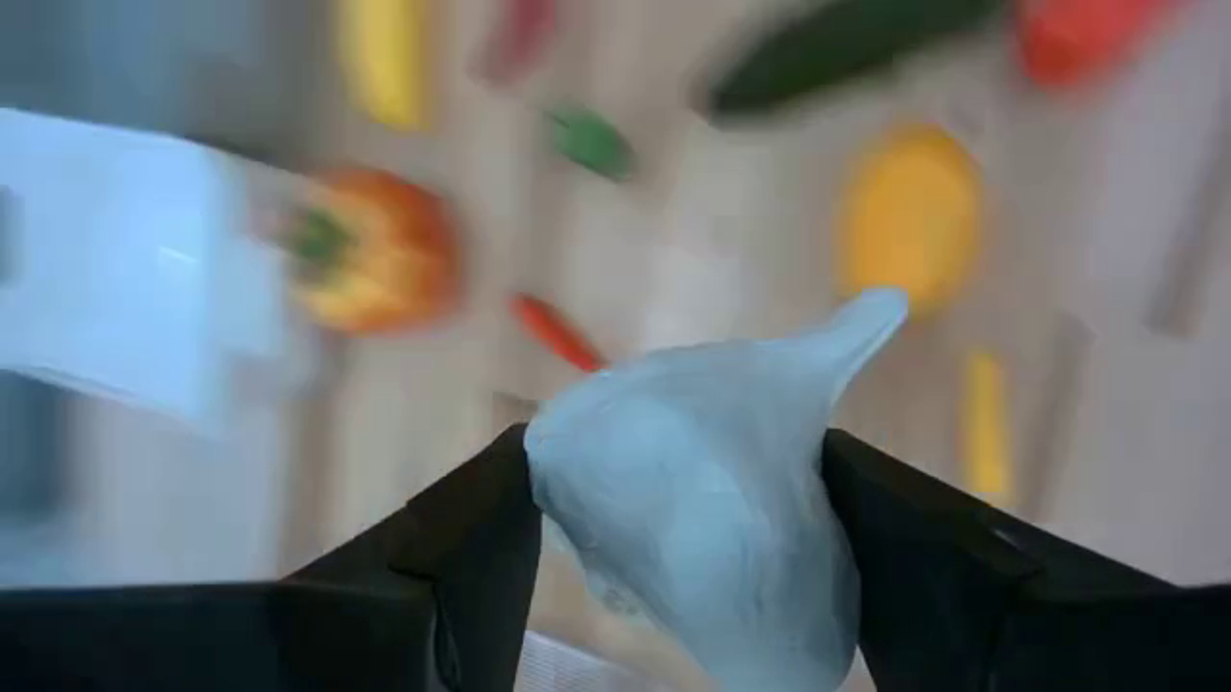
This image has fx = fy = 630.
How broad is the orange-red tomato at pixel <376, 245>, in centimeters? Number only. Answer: 7.8
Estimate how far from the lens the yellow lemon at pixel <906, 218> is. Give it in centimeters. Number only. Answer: 22.8
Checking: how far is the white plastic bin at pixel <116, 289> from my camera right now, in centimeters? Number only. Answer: 32.3
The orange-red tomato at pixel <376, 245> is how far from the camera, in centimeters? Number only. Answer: 28.2
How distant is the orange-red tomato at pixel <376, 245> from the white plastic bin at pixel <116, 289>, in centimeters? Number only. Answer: 15.9
